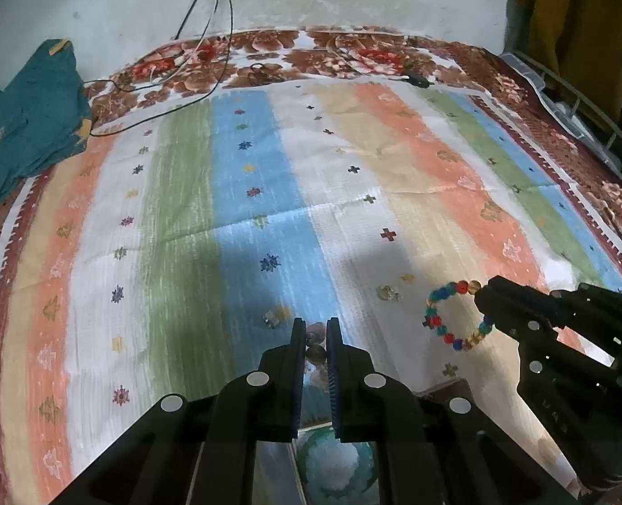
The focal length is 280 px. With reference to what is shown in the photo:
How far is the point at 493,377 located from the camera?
0.735 feet

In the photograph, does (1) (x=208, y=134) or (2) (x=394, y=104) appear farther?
(2) (x=394, y=104)

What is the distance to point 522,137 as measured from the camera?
1.830 feet

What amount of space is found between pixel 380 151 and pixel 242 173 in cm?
22.2

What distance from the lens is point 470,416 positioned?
57 mm

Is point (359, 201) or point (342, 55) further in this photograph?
point (342, 55)

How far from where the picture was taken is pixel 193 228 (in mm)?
324

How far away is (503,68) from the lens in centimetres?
71.5

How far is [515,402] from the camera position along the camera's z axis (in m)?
0.204

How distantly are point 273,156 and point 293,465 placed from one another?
1.304 ft

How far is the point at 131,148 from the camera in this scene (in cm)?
42.2

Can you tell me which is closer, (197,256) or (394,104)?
(197,256)

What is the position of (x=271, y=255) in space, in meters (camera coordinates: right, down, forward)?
(-0.044, 0.004, 0.307)

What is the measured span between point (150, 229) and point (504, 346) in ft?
1.504

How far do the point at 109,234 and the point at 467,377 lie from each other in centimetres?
47.2

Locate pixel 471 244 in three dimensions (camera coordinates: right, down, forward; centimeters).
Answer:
(21.3, -1.2, 32.4)

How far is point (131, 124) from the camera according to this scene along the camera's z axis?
0.476m

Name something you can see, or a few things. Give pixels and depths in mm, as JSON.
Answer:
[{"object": "floral blanket", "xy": [342, 54], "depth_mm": 651}]
